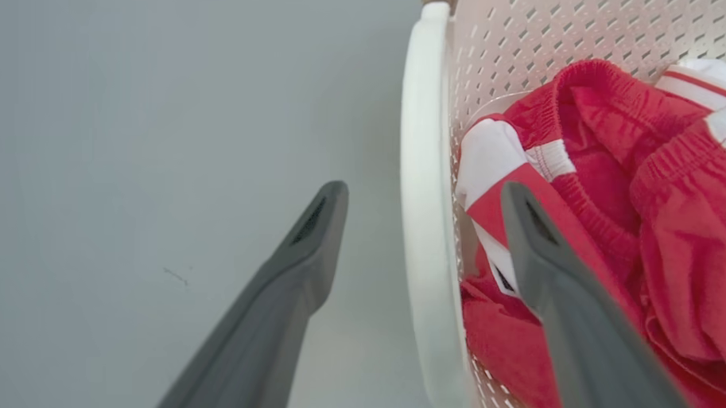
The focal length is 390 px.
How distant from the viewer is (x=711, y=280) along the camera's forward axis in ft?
0.390

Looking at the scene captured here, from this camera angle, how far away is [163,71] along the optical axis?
26.0 cm

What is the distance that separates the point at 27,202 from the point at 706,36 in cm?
40.4

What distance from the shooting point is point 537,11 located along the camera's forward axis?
0.152m

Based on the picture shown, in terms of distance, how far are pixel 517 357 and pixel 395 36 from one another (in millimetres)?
200

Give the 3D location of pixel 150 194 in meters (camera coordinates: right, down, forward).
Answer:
(-0.128, -0.007, 0.250)

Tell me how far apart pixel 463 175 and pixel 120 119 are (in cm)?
21.9

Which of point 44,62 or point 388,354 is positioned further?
point 44,62

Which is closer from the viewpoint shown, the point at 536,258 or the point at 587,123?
the point at 536,258

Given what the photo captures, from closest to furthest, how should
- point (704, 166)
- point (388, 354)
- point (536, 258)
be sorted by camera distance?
point (536, 258) < point (704, 166) < point (388, 354)

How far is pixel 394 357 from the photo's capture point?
0.222 metres

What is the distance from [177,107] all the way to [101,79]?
0.058 metres

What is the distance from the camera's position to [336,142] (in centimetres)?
24.2

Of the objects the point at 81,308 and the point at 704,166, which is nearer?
the point at 704,166

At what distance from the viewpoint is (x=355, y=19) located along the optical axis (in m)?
0.251

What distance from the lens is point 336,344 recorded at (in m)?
0.227

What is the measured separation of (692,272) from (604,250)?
37mm

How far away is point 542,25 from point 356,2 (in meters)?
0.138

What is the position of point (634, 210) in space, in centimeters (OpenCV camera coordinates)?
(11.6, 0.3, 15.3)

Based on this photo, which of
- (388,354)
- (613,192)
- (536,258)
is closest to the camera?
(536,258)

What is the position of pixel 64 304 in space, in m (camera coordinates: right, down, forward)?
(-0.174, 0.058, 0.247)

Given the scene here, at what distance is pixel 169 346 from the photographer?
0.237 m

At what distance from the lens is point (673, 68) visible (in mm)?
187
